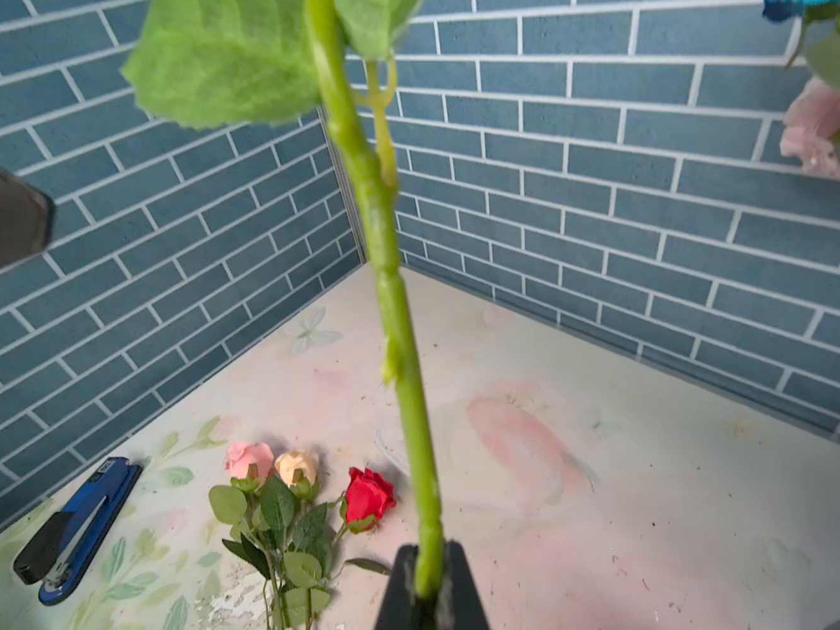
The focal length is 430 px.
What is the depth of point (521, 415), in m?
0.55
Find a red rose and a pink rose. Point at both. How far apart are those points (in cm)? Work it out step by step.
Red rose: pixel (370, 491), depth ≈ 46.0 cm
Pink rose: pixel (247, 454), depth ≈ 51.4 cm
Difference in the image plane ≈ 15.6 cm
Depth difference = 51.4 - 46.0 = 5.4 cm
Straight-line distance = √(difference in the image plane² + depth difference²) = √(15.6² + 5.4²) = 16.5 cm
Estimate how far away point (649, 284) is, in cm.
54.1
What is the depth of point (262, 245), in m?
0.76
